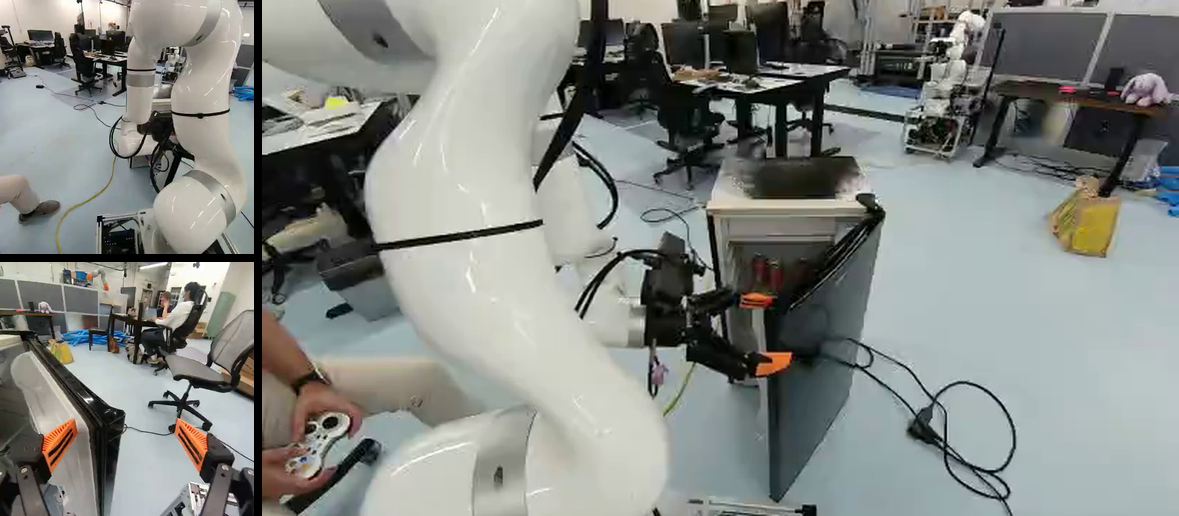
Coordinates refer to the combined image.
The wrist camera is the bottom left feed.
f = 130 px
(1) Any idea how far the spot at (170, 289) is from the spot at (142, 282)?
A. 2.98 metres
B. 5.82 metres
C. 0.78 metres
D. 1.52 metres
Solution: D. 1.52 metres
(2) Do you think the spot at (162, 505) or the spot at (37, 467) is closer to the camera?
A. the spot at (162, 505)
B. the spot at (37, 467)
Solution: B. the spot at (37, 467)
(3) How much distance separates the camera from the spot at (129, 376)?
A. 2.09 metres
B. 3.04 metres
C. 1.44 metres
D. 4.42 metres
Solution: A. 2.09 metres
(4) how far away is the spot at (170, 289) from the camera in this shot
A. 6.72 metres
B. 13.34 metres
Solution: A. 6.72 metres
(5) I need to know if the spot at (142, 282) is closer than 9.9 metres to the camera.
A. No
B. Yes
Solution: B. Yes
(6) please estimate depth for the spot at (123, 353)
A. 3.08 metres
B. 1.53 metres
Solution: A. 3.08 metres
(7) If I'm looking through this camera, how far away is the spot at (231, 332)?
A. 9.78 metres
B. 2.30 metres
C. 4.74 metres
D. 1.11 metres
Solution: D. 1.11 metres
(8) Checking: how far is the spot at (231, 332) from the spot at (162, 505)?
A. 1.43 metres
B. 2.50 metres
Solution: A. 1.43 metres
